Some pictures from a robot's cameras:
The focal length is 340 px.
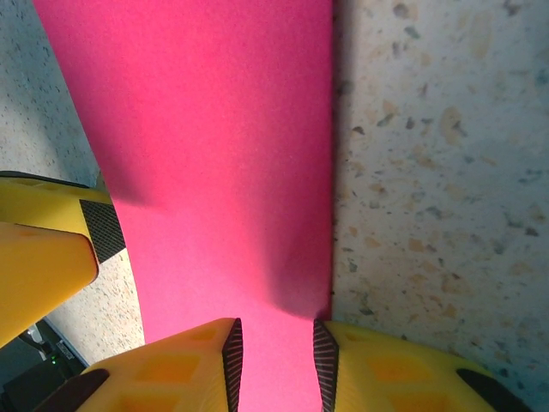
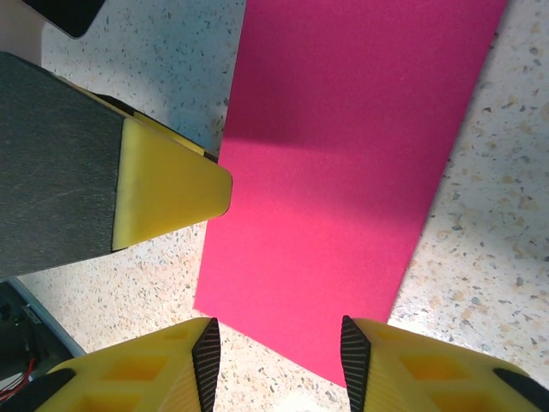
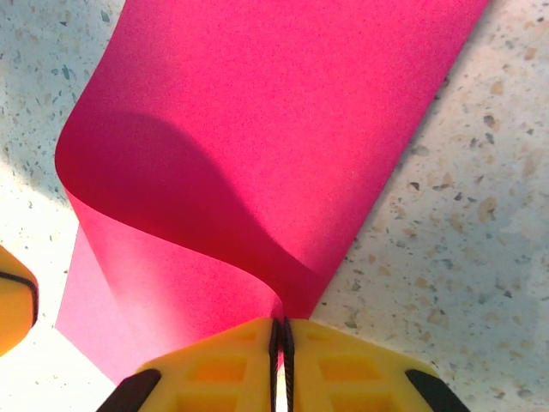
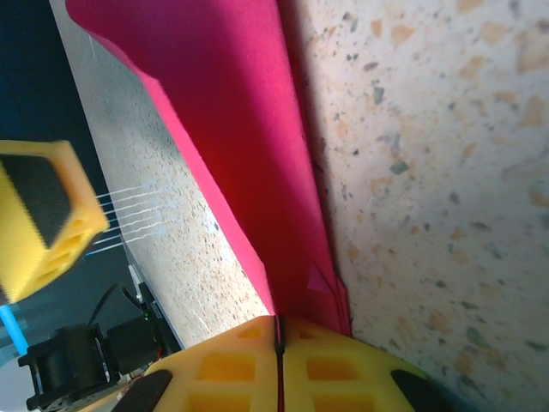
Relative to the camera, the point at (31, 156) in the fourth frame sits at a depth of 8.3 centimeters.
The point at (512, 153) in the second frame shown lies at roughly 11.2 centimeters from the camera.
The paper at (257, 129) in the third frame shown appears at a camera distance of 9.1 centimeters.
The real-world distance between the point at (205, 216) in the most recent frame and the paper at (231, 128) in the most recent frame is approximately 7.6 centimeters.
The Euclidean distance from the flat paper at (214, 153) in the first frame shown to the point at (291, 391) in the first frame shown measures 8.1 centimeters.
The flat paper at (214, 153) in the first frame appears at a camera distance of 8.9 centimeters.
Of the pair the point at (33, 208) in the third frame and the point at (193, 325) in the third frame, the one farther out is the point at (33, 208) in the third frame.
